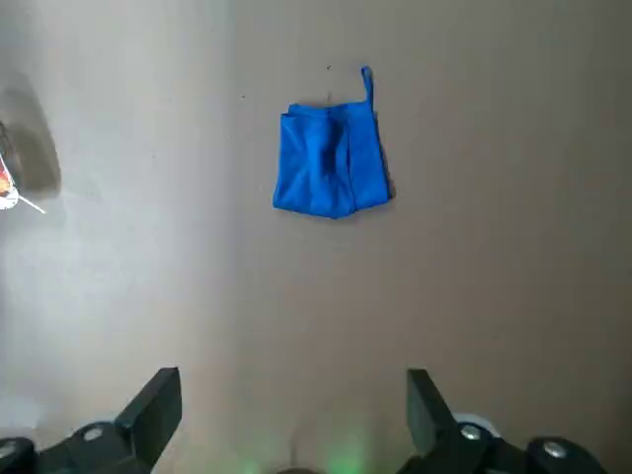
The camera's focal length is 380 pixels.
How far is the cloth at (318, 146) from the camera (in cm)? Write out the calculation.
Physical size: about 13.7 cm
Endpoints: (279, 152), (377, 138)
Size in pixels = sqrt((377 - 279)^2 + (152 - 138)^2) = 99 px
Distance = focal length * physical size / size in pixels = 380 * 13.7 / 99 = 52.6 cm
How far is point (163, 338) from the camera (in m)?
0.612
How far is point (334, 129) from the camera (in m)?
0.516
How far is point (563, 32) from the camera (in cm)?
50.2
